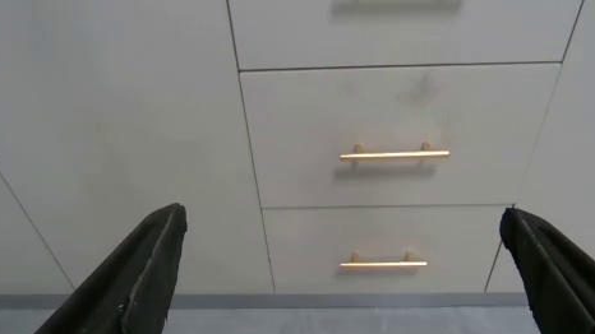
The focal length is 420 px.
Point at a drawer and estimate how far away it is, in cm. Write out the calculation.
Location: (466, 108)
Edges: (252, 141), (537, 133)
Span in the image = sqrt((537 - 252)^2 + (141 - 133)^2) = 285 px
Actual span: about 41.9 cm
Depth = focal length * actual span / span in the image = 420 * 41.9 / 285 = 61.7 cm
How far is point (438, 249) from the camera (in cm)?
76.5
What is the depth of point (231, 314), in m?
0.90
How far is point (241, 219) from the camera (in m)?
0.71
